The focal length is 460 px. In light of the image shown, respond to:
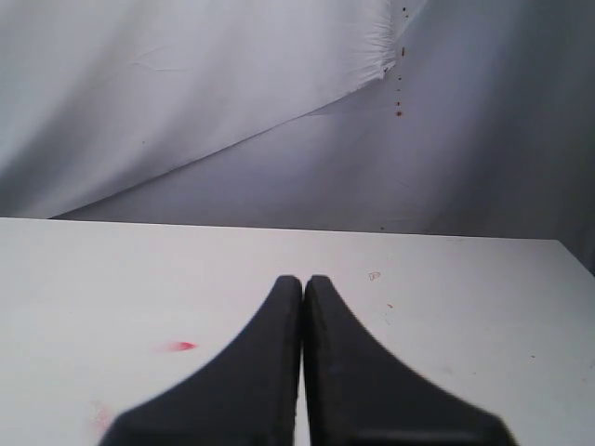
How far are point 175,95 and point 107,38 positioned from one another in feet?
0.471

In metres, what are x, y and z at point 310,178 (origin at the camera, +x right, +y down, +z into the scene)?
(0.030, -0.053, 0.932)

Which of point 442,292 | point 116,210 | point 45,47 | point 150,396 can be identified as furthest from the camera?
point 116,210

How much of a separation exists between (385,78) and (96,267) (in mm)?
586

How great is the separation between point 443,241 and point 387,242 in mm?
86

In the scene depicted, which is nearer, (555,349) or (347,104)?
(555,349)

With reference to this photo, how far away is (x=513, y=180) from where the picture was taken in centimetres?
91.9

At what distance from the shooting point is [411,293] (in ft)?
1.805

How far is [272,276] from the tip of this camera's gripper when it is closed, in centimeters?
46.4

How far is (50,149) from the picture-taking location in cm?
88.9

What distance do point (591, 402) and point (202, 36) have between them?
0.746 metres

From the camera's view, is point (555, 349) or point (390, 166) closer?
point (555, 349)

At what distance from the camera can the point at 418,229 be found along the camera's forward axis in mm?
970

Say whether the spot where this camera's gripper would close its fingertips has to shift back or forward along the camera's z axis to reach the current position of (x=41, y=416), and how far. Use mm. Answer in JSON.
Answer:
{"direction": "forward", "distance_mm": 255}

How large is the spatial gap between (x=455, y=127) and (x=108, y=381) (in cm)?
73.5

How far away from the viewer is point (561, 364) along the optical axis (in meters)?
0.443

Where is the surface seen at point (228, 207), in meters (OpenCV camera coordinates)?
(-0.143, 0.006, 0.963)

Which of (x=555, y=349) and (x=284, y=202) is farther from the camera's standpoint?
(x=284, y=202)

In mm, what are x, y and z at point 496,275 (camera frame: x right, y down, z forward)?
(258, 91, 594)

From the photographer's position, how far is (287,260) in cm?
61.7

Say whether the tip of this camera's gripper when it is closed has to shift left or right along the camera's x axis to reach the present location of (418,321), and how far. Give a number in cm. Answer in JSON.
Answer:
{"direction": "right", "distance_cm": 13.1}

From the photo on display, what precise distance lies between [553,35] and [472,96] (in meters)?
0.161

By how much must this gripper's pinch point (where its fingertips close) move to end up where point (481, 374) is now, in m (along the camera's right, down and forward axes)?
(0.169, 0.124, 0.307)

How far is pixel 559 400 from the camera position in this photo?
1.320ft

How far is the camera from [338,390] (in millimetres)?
65

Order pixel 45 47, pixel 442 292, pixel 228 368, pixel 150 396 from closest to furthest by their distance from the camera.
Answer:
pixel 228 368 → pixel 150 396 → pixel 442 292 → pixel 45 47

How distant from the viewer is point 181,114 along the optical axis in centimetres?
86.2
